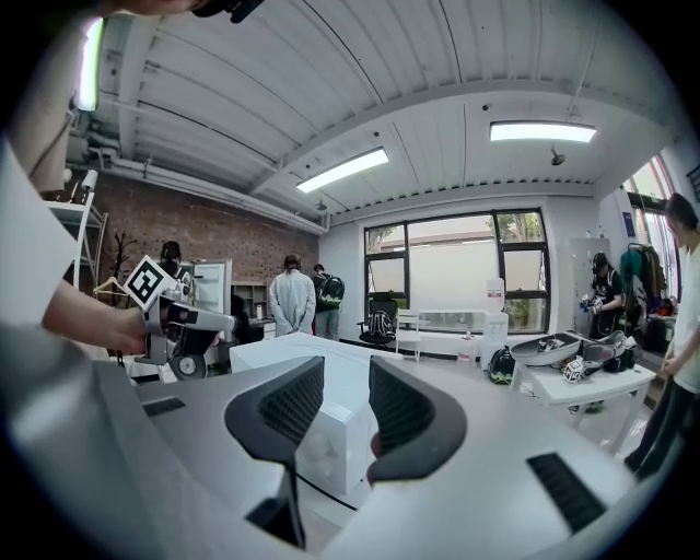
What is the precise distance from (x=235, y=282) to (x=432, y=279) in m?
3.443

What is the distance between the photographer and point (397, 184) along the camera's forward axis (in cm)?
248.1

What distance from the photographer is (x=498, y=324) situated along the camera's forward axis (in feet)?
5.889

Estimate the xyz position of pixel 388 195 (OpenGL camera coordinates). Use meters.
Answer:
(0.710, 1.539, -2.857)

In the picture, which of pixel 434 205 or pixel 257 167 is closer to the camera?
pixel 257 167

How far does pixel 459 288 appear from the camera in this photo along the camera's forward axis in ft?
8.747

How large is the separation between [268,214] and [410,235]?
2783mm

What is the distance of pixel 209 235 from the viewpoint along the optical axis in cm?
199.9

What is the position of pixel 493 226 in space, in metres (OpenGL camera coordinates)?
(2.563, 0.905, -2.341)

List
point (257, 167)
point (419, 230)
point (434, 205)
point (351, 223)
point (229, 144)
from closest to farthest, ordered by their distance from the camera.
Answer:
point (229, 144)
point (257, 167)
point (434, 205)
point (419, 230)
point (351, 223)

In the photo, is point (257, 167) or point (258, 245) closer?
point (257, 167)

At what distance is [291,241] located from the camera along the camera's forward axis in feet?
11.048

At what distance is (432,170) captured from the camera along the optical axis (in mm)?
2034

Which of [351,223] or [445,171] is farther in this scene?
[351,223]

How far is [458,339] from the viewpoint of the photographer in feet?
7.583

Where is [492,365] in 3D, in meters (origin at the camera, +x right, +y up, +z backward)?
(1.866, -1.166, -1.612)

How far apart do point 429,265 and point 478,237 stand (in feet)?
3.449

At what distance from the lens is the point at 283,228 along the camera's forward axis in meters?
3.217

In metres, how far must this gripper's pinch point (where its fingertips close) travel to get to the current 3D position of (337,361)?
0.344

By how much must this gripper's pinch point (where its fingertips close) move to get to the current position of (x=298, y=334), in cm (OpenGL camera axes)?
(-21.5, -18.6, -54.8)

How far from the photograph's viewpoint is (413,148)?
1658mm

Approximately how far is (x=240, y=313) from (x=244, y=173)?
2.073m

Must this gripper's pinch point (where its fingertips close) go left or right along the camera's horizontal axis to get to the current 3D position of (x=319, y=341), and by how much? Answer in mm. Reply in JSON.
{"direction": "left", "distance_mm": 105}

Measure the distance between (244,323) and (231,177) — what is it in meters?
2.259

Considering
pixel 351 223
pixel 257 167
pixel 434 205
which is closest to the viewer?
pixel 257 167

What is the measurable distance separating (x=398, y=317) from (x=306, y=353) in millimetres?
2612

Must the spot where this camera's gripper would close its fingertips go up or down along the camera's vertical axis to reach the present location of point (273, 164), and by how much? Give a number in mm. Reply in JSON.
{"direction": "up", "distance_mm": 1612}
